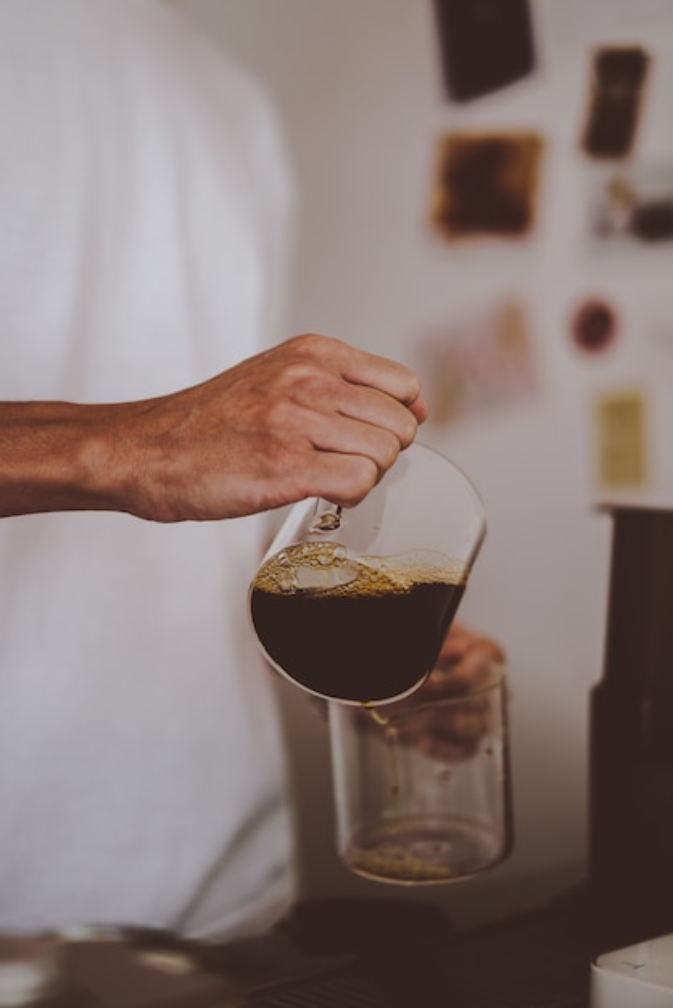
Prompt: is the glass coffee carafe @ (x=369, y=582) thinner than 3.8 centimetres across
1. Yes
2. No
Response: 2

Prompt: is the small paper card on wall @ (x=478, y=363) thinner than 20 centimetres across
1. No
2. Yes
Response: 2

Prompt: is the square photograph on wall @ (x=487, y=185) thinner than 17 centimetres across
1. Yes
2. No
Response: 1

